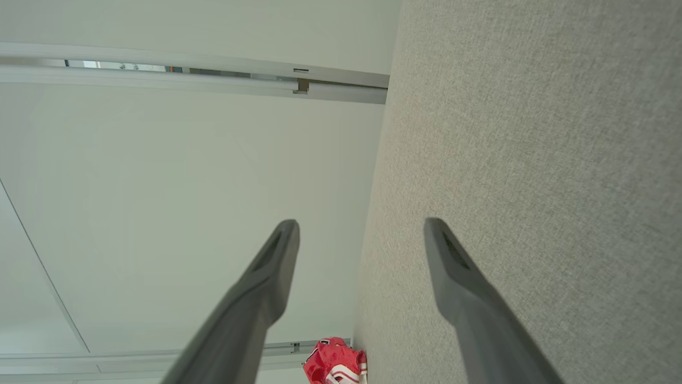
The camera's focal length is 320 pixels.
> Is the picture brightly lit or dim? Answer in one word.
Dim
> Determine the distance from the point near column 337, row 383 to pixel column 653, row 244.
About 530 mm apart.
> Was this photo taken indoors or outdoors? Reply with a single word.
Indoors
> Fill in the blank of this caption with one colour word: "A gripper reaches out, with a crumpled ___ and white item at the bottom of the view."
Red
